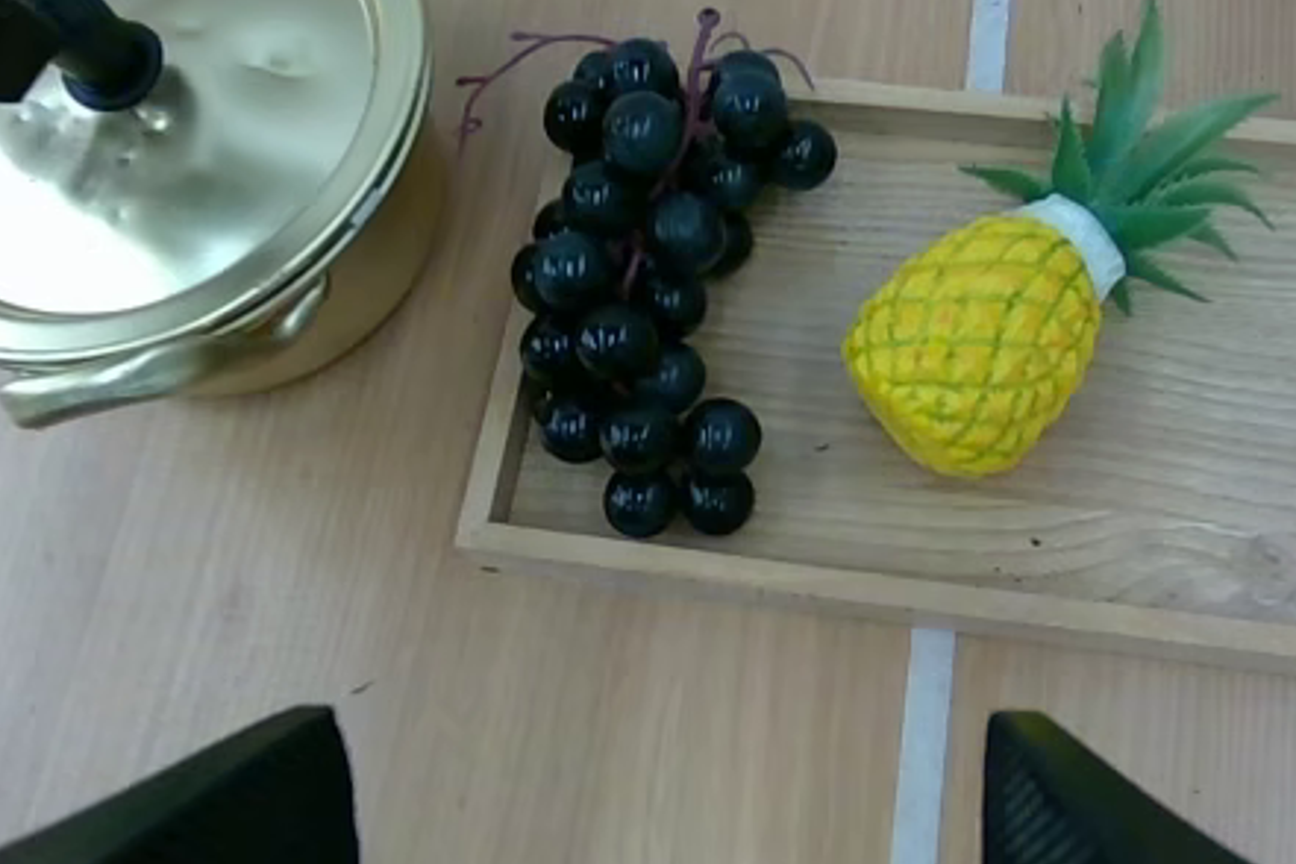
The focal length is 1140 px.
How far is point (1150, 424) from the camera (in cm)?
32.5
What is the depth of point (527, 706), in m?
0.321
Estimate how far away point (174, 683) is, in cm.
33.0
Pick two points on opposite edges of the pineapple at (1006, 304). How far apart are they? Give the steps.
Actual size ≈ 12.8 cm
Edges: (879, 422), (1231, 98)
Size in the image = sqrt((1231 - 879)^2 + (422 - 98)^2) = 478 px
